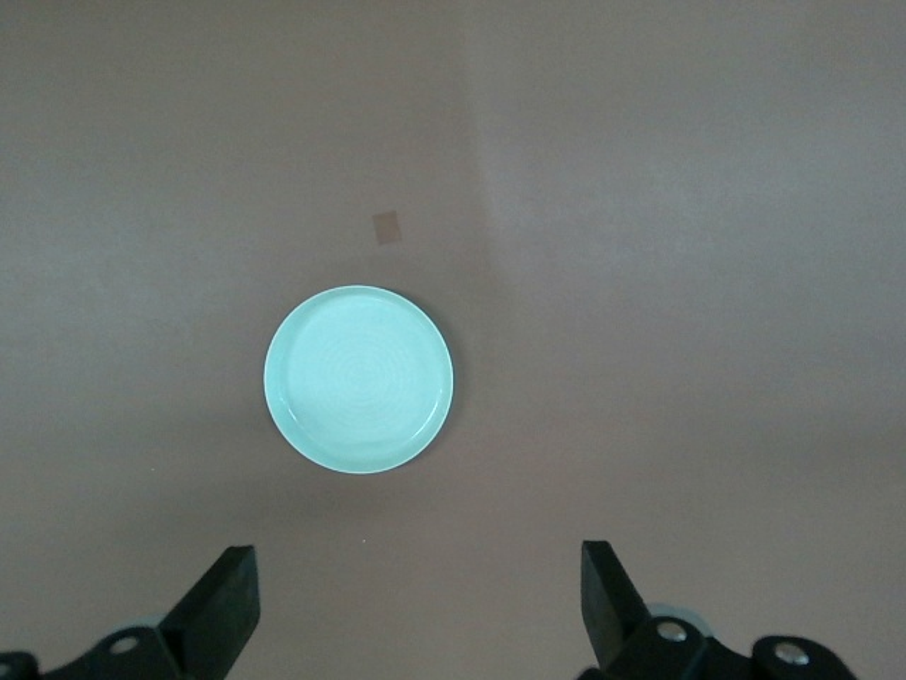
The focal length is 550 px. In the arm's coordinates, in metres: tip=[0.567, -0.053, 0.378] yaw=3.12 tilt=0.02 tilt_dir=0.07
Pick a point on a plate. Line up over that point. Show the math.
Plate: pixel (357, 364)
Spot straight below the gripper: (453, 374)
Offset right in the picture ≈ -0.096 m
Offset up in the picture ≈ 0.011 m
Picture right, in the arm's axes = (cos(yaw), sin(yaw)) = (cos(3.12), sin(3.12)) = (-1.000, 0.022)
Picture up, in the arm's axes = (-sin(yaw), cos(yaw)) = (-0.022, -1.000)
Move = offset right · picture right + offset up · picture up = -0.096 · (-1.000, 0.022) + 0.011 · (-0.022, -1.000) = (0.096, -0.013) m
Target = tip + move = (0.567, -0.053) + (0.096, -0.013) = (0.663, -0.066) m
Distance to move = √(0.096² + (-0.013)²) = 0.097 m
Lined up before the move (within 0.02 m)? 0.097 ≥ 0.02, so no
